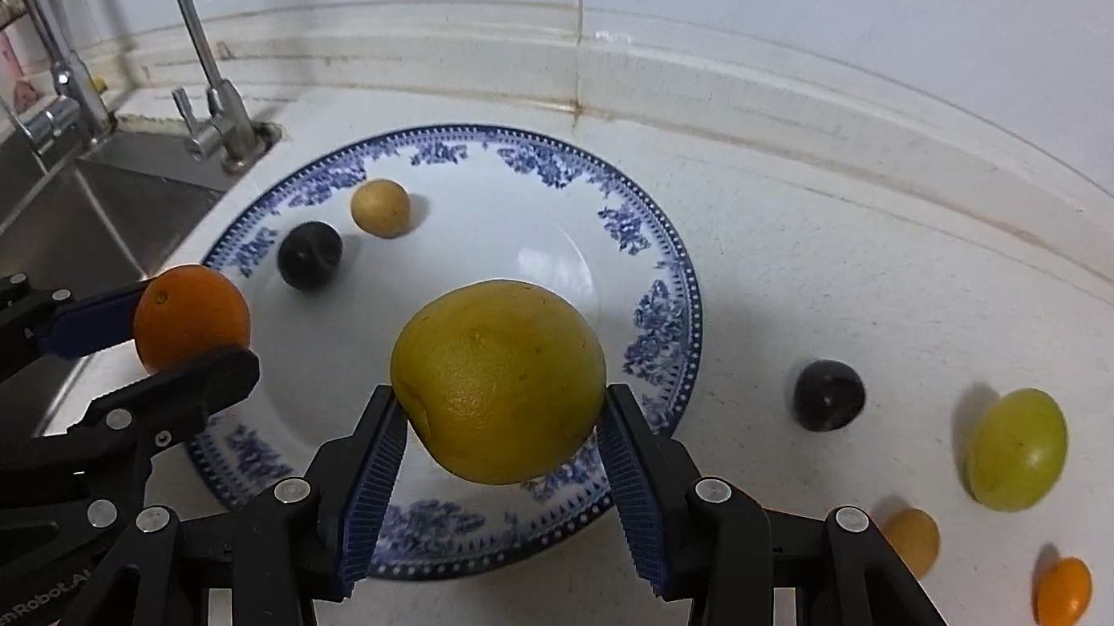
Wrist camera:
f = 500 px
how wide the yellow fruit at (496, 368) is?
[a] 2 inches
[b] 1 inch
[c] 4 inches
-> [a] 2 inches
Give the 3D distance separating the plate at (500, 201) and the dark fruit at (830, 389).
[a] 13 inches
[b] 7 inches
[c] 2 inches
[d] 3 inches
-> [b] 7 inches
